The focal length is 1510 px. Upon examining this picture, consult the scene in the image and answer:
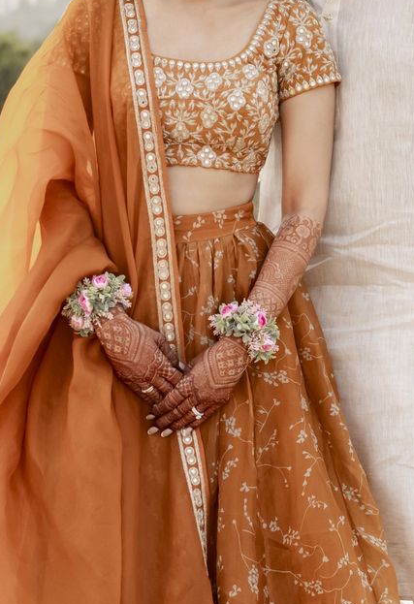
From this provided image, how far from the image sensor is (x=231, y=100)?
2.21m

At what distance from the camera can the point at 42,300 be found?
7.06ft

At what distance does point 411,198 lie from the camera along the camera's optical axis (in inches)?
90.0

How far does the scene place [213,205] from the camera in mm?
2261

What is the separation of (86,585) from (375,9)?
956 mm

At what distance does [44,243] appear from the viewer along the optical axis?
220 centimetres

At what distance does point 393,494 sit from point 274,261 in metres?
0.40

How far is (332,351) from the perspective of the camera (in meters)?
2.34

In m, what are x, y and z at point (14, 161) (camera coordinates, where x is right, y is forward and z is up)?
(-0.29, 2.26, 0.21)

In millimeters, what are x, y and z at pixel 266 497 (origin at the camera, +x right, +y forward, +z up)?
(85, 2179, -283)

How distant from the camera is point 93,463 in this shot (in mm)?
2119

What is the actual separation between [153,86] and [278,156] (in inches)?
12.6

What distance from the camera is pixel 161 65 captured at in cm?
222

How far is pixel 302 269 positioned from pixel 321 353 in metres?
0.13

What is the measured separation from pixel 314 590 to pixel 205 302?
449 mm

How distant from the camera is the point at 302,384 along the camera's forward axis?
87.5 inches

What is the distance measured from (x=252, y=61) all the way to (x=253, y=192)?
0.66 ft

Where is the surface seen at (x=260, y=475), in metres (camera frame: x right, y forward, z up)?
(0.08, 2.18, -0.25)
